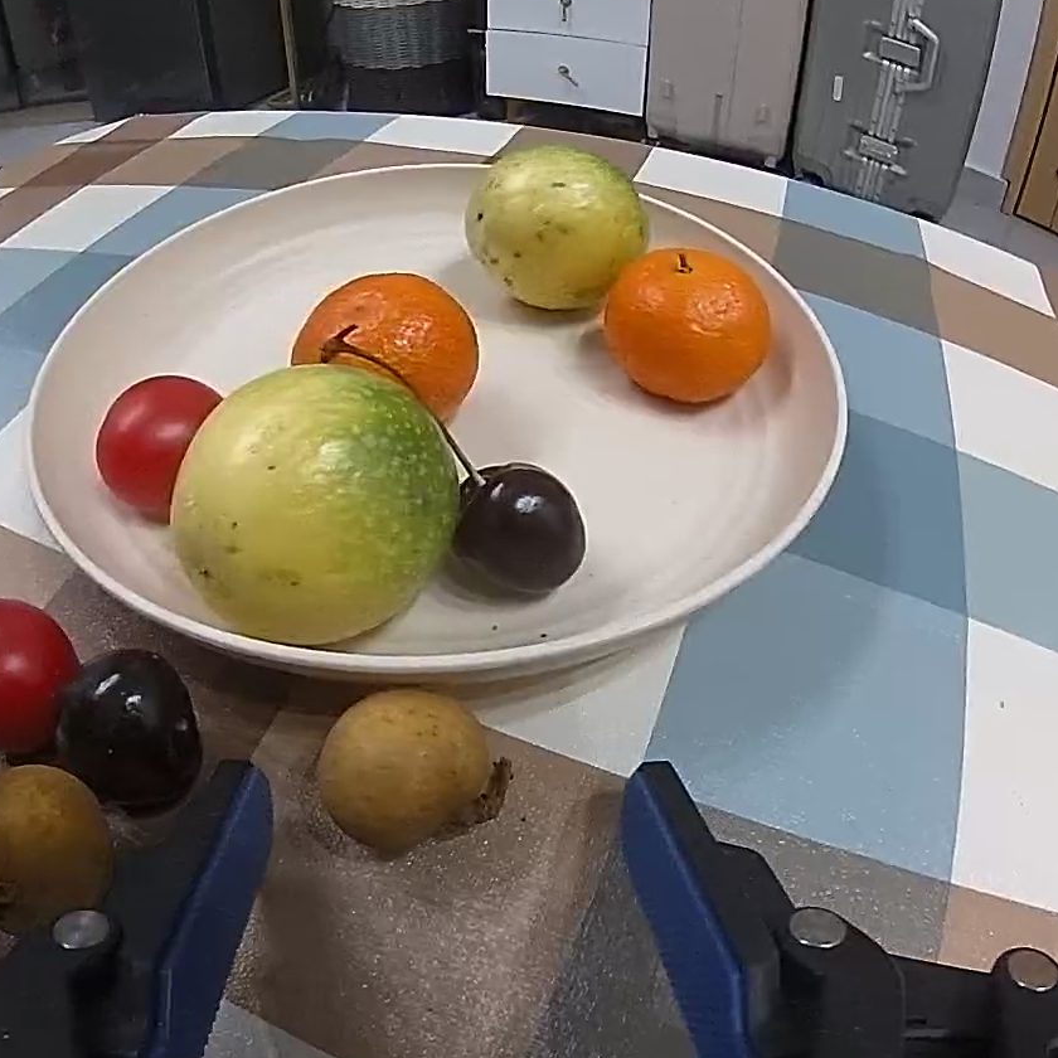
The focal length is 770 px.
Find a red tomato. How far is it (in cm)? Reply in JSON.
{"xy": [4, 660], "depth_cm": 11.9}
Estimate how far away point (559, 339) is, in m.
0.20
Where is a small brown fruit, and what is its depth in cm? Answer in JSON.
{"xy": [32, 848], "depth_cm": 10.0}
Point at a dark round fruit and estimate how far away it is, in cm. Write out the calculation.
Pixel: (522, 540)
Opposite edges: (510, 592), (534, 466)
Size in the image = √((534 − 510)² + (592 − 466)²) = 128 px
Actual size ≈ 2.4 cm
Depth = focal length × actual size / size in the image = 770 × 2.4 / 128 = 14.4 cm
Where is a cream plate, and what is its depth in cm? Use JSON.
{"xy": [690, 500], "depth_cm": 16.7}
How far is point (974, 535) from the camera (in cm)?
16.3
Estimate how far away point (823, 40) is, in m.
1.01
